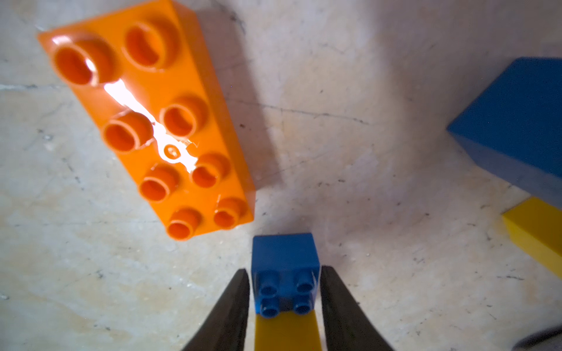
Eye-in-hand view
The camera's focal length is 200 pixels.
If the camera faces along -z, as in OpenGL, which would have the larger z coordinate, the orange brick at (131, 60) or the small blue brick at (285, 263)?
The orange brick

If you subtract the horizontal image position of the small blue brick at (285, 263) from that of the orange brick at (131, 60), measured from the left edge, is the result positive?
No

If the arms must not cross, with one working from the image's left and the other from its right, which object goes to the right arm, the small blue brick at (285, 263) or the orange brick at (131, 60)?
The small blue brick

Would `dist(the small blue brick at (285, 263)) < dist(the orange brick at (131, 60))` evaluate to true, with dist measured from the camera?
No

